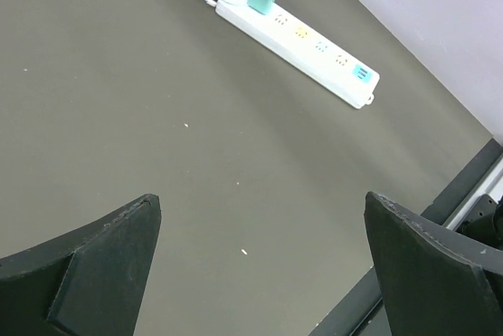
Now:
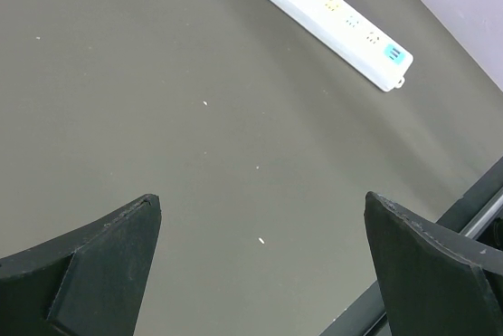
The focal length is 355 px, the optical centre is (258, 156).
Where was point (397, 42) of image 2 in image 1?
[364, 62]
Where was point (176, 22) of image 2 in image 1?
[157, 53]
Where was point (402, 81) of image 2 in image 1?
[371, 97]
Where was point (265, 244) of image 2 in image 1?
[248, 256]
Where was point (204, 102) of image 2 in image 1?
[185, 125]
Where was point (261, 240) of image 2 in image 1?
[244, 251]
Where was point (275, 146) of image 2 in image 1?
[254, 164]
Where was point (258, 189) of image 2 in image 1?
[239, 205]
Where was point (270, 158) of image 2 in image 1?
[249, 176]
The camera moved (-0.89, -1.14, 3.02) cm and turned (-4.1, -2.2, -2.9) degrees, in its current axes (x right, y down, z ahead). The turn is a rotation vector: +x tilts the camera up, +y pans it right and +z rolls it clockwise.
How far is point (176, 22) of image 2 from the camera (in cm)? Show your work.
Same point in image 1: (157, 53)
Lens distortion: small
Without the rotation = (157, 53) rotated by (4.1, 2.2, 2.9) degrees = (175, 21)
Shift in x = 175 - 176 = -1 px, too small to triangulate
Estimated depth: about 49.2 cm
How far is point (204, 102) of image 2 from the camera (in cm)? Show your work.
Same point in image 1: (185, 125)
Lens distortion: small
Without the rotation = (185, 125) rotated by (4.1, 2.2, 2.9) degrees = (201, 96)
Shift in y = 96 - 102 = -6 px, too small to triangulate
Estimated depth: about 45.5 cm
